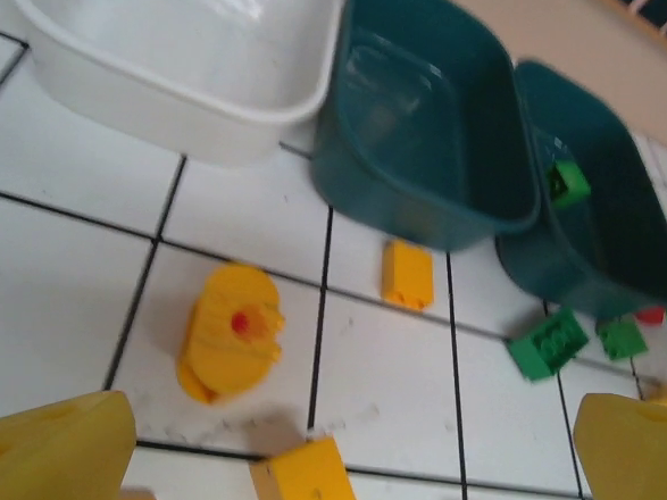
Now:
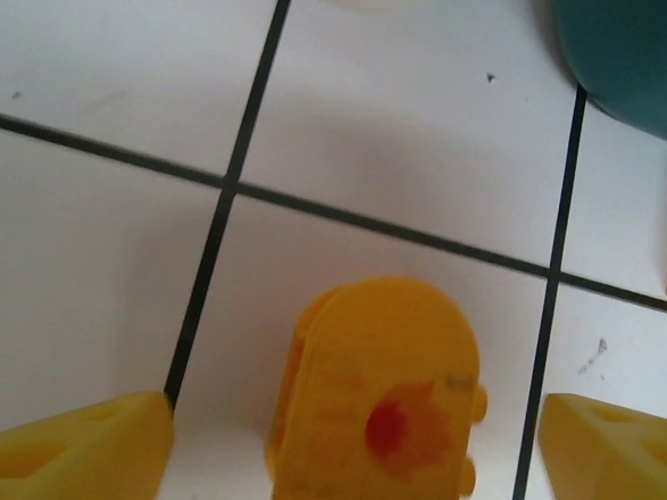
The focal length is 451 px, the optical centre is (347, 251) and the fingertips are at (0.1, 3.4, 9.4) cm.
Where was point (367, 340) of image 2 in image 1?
[229, 287]
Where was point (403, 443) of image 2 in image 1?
[246, 328]
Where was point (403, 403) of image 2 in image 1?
[246, 312]
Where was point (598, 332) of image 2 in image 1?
[348, 315]
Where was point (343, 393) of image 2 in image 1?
[220, 306]
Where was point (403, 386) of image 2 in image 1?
[246, 305]
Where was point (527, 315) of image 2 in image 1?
[311, 305]
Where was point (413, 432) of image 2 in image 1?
[250, 324]
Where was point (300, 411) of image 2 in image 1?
[201, 312]
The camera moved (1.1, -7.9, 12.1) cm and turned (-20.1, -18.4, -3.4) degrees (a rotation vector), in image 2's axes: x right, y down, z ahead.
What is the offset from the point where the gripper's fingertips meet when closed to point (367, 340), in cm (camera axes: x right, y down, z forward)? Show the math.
Match in image 1: (229, 287)
Lens distortion: small
With the camera's turn undone = (229, 287) rotated by (20.1, 18.4, 3.4) degrees = (379, 123)
Shift in y = 123 − 340 = -217 px
Pixels from centre = 123 − 251 = -128 px
Depth = (focal length × move down − pixels from centre × move ahead) ÷ shift = (451 × (-7.9) − (-128) × 12.1) ÷ (-217) = (-3562.9 − (-1548.8)) ÷ (-217) = -2014.1 ÷ (-217) = 9.3 cm
Right of the camera = (x − centre x) × depth ÷ focal length = (367 − 347) × 9.3 ÷ 451 = 0.4 cm
Down from the camera = (y − centre y) × depth ÷ focal length = (340 − 251) × 9.3 ÷ 451 = 1.8 cm
From the fingertips = (right, down, depth) − fingertips = (0.4, 1.8, 9.3) − (0.1, 3.4, 9.4) = (0.3, -1.6, -0.1) cm
Would closing now pinch that exact spot? maybe
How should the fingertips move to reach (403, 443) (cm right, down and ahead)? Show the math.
Match in image 1: (246, 328)
Lens distortion: small
With the camera's turn undone = (246, 328) rotated by (20.1, 18.4, 3.4) degrees = (394, 165)
Shift in y = 165 − 443 = -278 px
Pixels from centre = 165 − 251 = -86 px
Depth = (focal length × move down − pixels from centre × move ahead) ÷ shift = (451 × (-7.9) − (-86) × 12.1) ÷ (-278) = (-3562.9 − (-1040.6)) ÷ (-278) = -2522.3 ÷ (-278) = 9.1 cm
Right of the camera = (x − centre x) × depth ÷ focal length = (403 − 347) × 9.1 ÷ 451 = 1.1 cm
Down from the camera = (y − centre y) × depth ÷ focal length = (443 − 251) × 9.1 ÷ 451 = 3.9 cm
From the fingertips = (right, down, depth) − fingertips = (1.1, 3.9, 9.1) − (0.1, 3.4, 9.4) = (1.0, 0.5, -0.3) cm
Would closing now pinch that exact spot? yes
